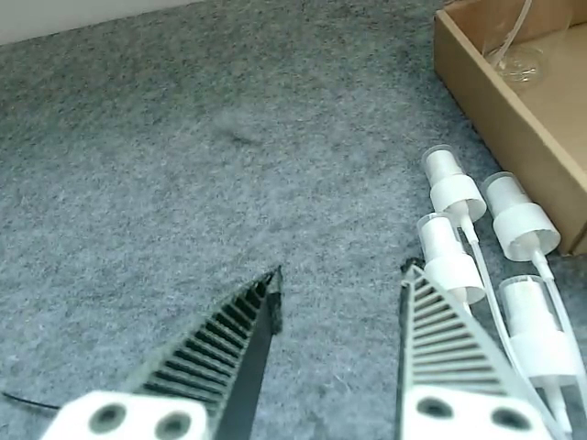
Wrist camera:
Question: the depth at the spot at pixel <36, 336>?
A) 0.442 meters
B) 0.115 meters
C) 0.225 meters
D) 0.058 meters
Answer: C) 0.225 meters

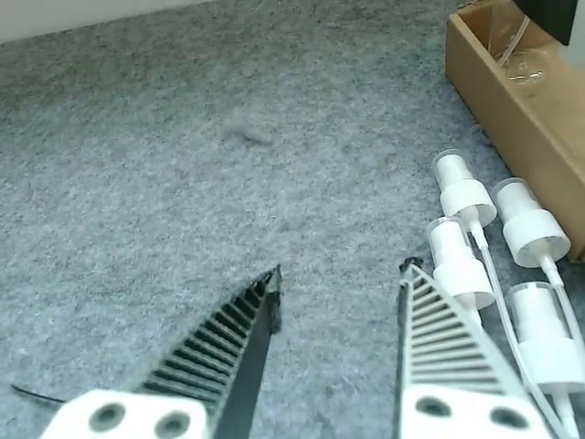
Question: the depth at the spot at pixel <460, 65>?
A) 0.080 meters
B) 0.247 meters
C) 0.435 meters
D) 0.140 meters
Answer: B) 0.247 meters

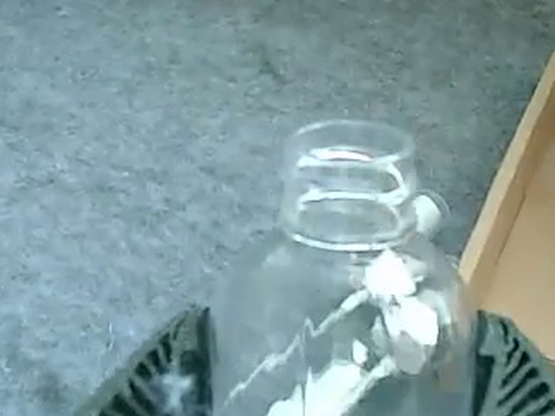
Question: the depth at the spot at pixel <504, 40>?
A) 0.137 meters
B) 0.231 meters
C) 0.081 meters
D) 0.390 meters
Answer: D) 0.390 meters

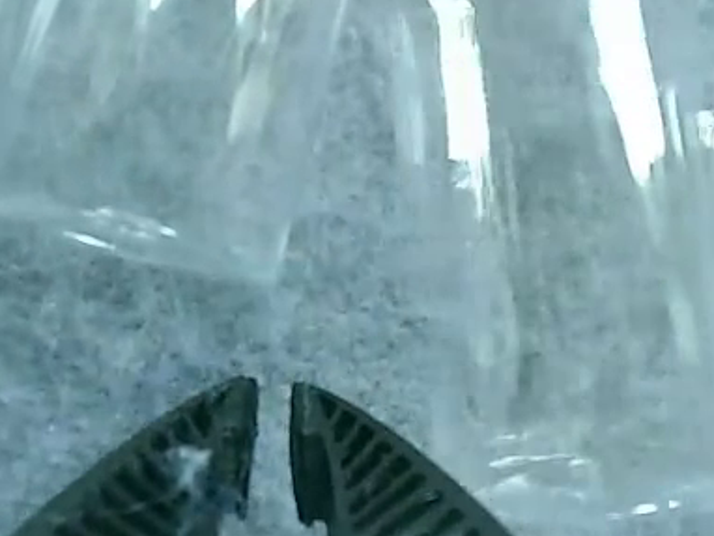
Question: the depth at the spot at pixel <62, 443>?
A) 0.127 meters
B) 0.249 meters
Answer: A) 0.127 meters

